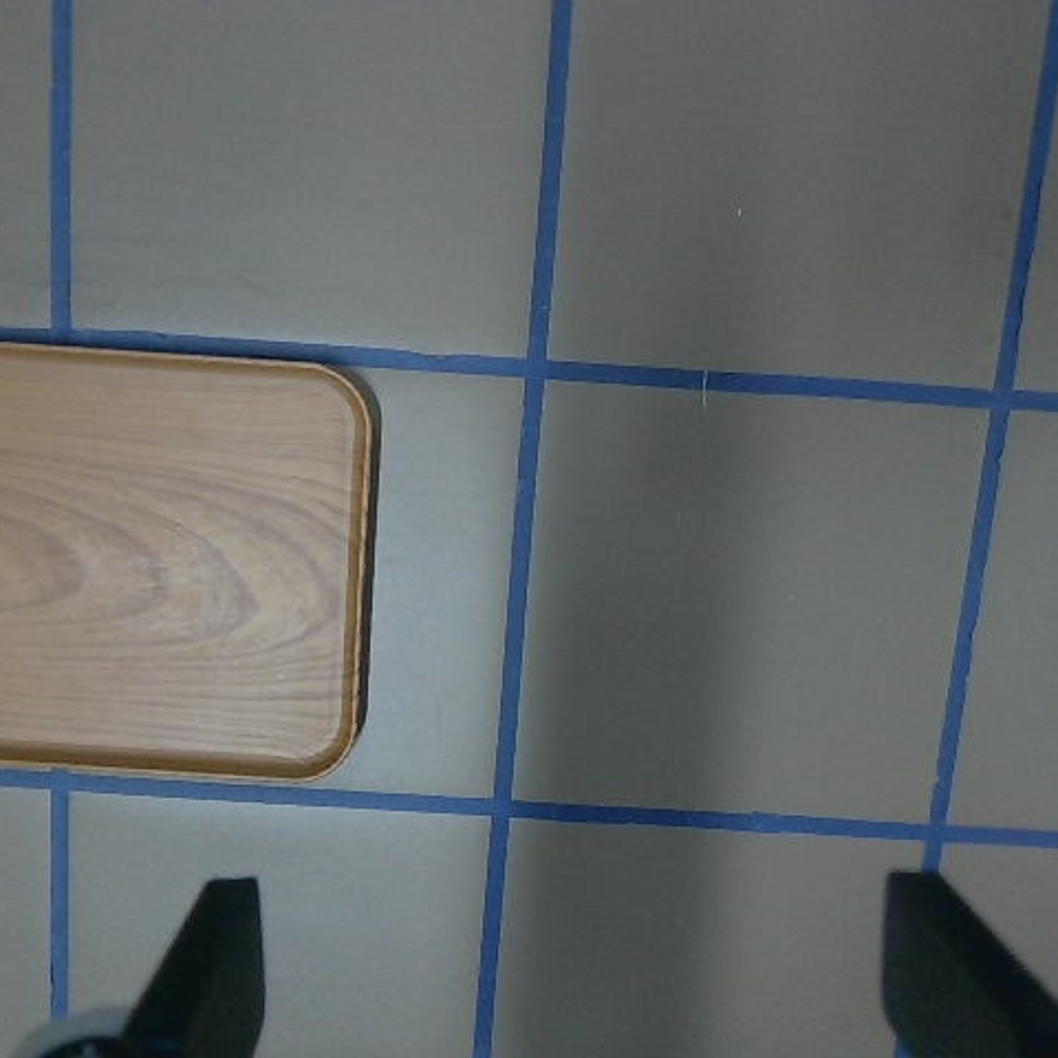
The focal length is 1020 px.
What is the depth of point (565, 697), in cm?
55.0
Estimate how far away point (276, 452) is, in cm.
52.7
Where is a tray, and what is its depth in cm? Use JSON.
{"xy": [62, 556], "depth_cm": 53.4}
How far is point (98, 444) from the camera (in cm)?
52.6
